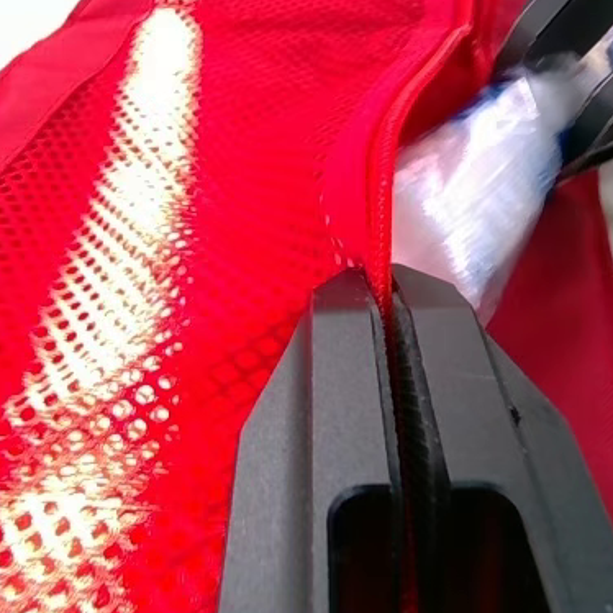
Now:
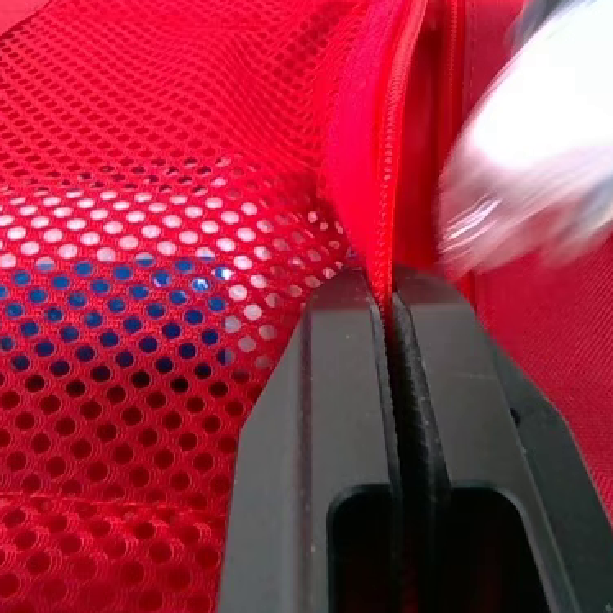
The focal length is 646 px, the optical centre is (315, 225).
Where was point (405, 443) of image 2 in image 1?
on the gripper
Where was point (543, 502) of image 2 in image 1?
on the gripper
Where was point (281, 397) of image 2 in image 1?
on the gripper
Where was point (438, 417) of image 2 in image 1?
on the gripper
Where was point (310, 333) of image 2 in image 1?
on the gripper
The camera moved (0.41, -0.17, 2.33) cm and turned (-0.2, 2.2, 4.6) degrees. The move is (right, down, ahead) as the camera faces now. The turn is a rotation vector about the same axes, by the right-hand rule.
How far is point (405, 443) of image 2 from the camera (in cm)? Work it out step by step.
Same point in image 1: it moves with the camera, so can't triangulate
Depth by eye ≈ 6.4 cm
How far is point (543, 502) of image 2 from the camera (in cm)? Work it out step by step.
Same point in image 1: it moves with the camera, so can't triangulate
Depth by eye ≈ 5.5 cm
